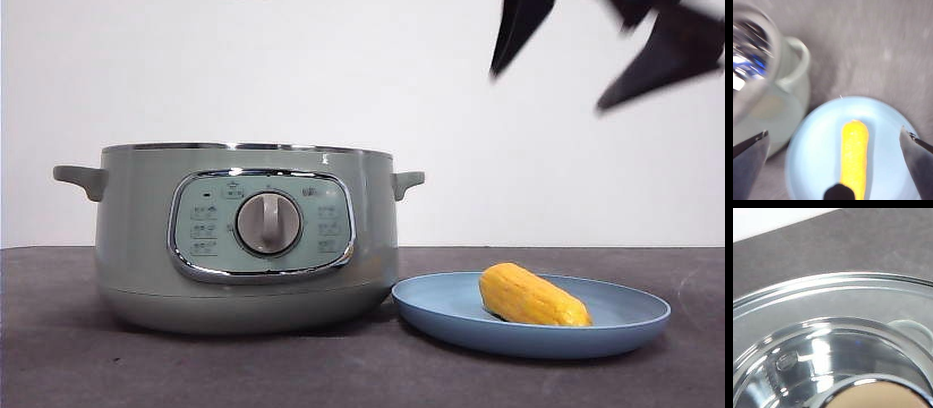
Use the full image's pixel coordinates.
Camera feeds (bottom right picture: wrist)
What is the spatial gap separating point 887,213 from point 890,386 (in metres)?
0.79

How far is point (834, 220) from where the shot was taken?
0.84m

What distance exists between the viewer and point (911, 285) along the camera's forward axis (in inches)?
9.13

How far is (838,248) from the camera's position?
0.76 meters

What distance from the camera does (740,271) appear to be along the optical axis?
726 millimetres

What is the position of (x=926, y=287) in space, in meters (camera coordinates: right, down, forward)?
(0.058, -0.013, 0.231)

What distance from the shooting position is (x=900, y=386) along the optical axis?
104mm

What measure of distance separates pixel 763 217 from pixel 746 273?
14.5 cm

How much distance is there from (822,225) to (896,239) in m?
0.16

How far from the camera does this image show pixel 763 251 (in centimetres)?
76.7

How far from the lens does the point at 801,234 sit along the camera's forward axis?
31.72 inches

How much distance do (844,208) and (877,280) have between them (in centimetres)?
67.8

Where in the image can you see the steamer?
(770, 392)

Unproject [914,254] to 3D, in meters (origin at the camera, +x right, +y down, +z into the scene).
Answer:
(0.160, -0.105, 0.739)

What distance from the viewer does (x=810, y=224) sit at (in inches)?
32.83
